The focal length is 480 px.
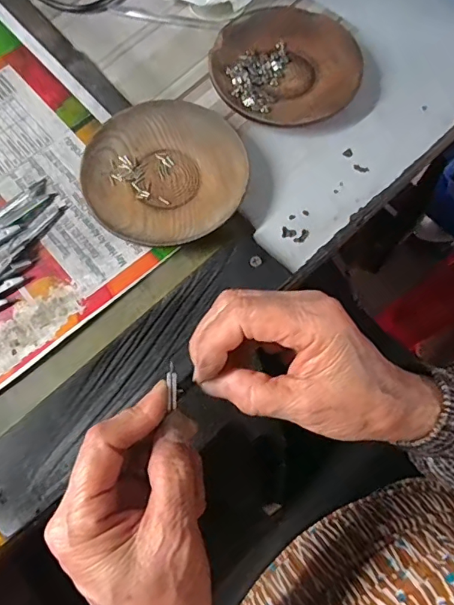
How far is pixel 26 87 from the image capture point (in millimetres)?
377

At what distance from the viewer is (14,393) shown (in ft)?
0.973

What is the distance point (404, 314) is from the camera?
1026 mm

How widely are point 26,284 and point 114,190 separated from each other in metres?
0.088

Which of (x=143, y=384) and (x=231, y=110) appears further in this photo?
(x=231, y=110)

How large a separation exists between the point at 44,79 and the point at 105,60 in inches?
2.05

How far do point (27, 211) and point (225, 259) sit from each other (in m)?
0.145

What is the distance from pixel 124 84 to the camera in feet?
1.255

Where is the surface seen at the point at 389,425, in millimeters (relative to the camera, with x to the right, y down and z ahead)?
(84, 63, 245)

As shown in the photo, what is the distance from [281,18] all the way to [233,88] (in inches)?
3.24

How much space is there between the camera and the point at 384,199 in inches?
14.11

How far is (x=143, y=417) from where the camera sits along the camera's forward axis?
226 millimetres

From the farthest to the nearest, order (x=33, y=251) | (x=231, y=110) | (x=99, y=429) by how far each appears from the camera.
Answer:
(x=231, y=110) → (x=33, y=251) → (x=99, y=429)

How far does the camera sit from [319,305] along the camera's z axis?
228mm

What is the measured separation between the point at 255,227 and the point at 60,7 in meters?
0.266

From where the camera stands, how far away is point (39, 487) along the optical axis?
0.271 meters

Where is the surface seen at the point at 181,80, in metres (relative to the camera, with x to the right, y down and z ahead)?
(-0.036, -0.175, 0.376)

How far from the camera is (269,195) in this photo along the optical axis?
349 mm

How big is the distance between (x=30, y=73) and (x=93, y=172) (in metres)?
0.118

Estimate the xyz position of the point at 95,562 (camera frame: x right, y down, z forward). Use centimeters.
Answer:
(-5.6, 11.0, 20.1)

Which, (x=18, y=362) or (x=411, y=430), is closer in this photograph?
(x=411, y=430)

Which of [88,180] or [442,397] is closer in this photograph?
[442,397]

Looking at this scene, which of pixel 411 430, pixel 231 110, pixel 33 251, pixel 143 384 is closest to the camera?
pixel 411 430
